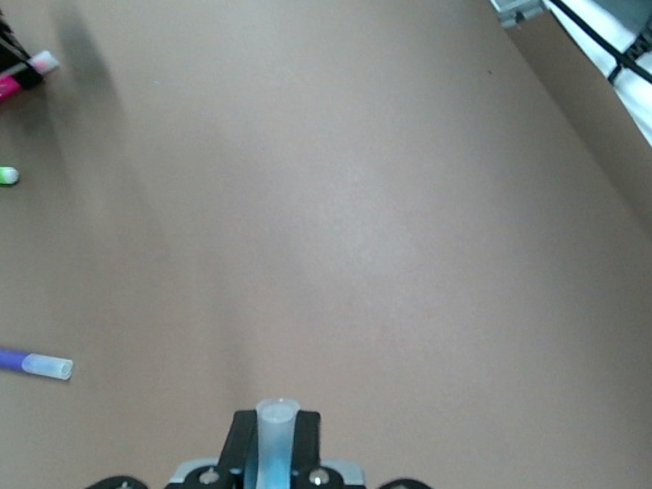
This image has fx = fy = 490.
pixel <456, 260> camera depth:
15 in
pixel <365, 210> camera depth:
15 in
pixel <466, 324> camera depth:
14 in
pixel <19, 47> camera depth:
19 in
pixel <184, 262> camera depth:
16 in
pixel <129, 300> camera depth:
15 in
